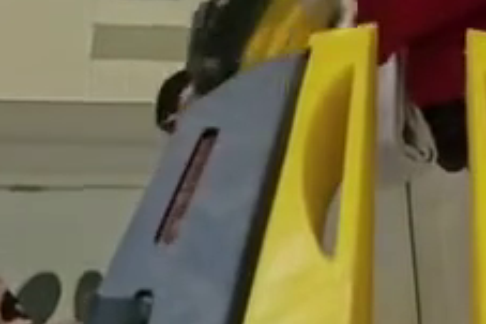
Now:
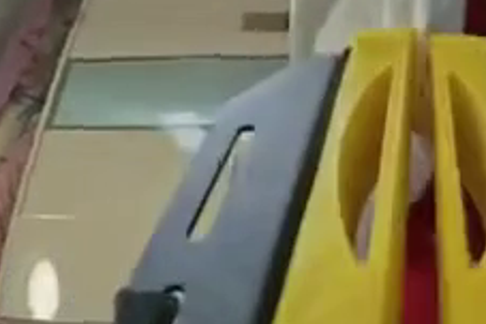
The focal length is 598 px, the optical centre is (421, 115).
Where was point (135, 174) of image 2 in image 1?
out of view
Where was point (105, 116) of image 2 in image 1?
out of view
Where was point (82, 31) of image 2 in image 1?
out of view
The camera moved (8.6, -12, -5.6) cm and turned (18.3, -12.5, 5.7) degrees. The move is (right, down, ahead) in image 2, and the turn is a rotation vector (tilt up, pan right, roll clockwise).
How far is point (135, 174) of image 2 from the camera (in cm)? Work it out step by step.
In image 1: out of view, so can't triangulate
Depth ≈ 279.7 cm
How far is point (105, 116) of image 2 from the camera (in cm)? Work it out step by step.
In image 1: out of view, so can't triangulate
Depth ≈ 297.9 cm
